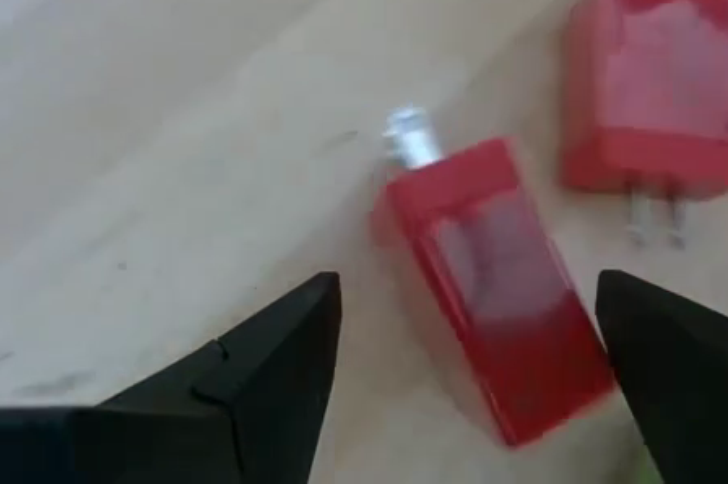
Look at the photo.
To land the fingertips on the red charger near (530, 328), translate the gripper 1.2 centimetres right, 0.4 centimetres down and 0.9 centimetres back.
